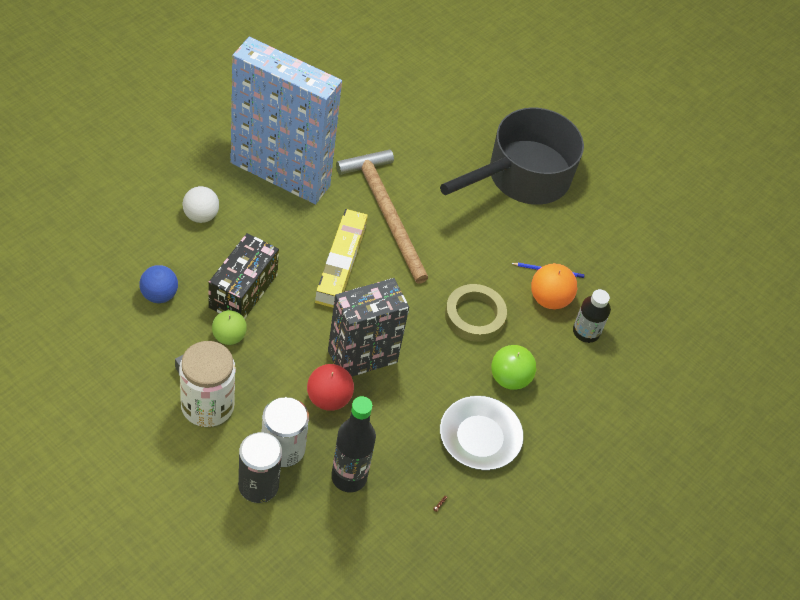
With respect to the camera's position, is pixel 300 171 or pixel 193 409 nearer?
pixel 193 409

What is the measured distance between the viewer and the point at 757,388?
7.768 ft

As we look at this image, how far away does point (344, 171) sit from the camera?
99.55 inches

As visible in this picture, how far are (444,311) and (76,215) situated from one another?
0.697m

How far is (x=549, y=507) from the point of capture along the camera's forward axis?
7.155 feet

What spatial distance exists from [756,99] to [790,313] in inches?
21.87

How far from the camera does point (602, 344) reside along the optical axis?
2384 mm

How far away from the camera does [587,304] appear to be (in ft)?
7.622

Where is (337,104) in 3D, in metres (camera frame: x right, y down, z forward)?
(-0.111, -0.346, 2.330)

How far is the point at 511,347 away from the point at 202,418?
542 mm

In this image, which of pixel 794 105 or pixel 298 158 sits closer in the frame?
pixel 298 158

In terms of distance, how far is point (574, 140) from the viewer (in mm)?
2573

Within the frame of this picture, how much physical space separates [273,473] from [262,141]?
68.0 cm

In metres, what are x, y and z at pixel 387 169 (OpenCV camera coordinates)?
(-0.024, -0.254, 2.564)

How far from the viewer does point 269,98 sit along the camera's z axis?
2.331 m

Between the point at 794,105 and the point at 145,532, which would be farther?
the point at 794,105

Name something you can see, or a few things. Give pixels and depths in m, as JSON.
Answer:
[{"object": "can", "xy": [287, 427], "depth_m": 2.084}]

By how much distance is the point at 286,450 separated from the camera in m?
2.115
